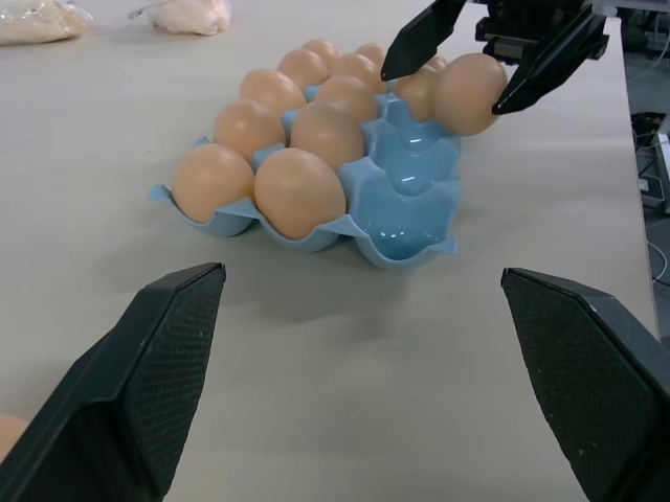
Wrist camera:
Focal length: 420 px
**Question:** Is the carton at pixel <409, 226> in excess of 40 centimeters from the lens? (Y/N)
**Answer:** N

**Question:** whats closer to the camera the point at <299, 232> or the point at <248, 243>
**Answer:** point at <299, 232>

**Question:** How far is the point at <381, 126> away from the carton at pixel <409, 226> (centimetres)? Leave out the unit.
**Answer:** 6.5

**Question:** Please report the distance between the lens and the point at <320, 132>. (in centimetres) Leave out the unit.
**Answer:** 20.1

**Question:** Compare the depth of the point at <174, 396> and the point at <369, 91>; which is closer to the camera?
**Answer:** point at <174, 396>

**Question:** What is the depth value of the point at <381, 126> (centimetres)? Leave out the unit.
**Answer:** 22.5

